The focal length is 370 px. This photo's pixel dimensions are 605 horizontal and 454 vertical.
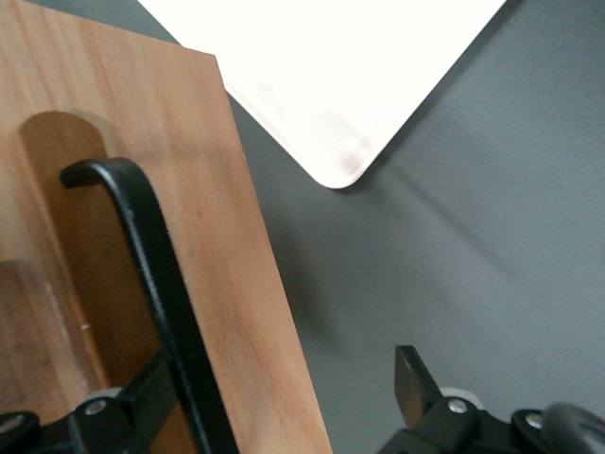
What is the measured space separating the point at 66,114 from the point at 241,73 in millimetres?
270

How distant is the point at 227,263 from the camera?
0.668 feet

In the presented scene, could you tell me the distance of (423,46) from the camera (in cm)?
29.7

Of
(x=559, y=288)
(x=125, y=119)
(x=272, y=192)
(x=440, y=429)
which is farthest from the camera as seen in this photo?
(x=272, y=192)

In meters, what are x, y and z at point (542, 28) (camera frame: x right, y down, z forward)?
(0.169, -0.143, 0.260)

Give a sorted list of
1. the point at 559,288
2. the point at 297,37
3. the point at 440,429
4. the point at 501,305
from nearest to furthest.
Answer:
the point at 440,429 < the point at 559,288 < the point at 501,305 < the point at 297,37

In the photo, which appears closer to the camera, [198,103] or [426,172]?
[198,103]

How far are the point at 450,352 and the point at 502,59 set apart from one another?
26.2 cm

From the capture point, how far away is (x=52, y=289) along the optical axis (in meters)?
0.135

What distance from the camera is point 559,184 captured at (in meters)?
0.277

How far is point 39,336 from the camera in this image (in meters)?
0.130

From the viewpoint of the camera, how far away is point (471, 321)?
0.336 meters

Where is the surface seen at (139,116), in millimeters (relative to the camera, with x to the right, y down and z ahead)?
(-82, -54, 178)

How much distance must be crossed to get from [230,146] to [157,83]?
5.3cm

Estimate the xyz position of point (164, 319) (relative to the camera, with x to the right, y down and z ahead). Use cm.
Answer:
(-4.8, 3.1, 12.1)

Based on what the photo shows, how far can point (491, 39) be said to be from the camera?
276mm

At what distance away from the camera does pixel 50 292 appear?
134 millimetres

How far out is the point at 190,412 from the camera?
0.403 feet

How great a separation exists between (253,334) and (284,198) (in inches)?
8.65

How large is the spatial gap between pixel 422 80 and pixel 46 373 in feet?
1.022

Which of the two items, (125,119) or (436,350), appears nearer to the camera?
(125,119)

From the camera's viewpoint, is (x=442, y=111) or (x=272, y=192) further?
(x=272, y=192)

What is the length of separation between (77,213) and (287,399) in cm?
15.5
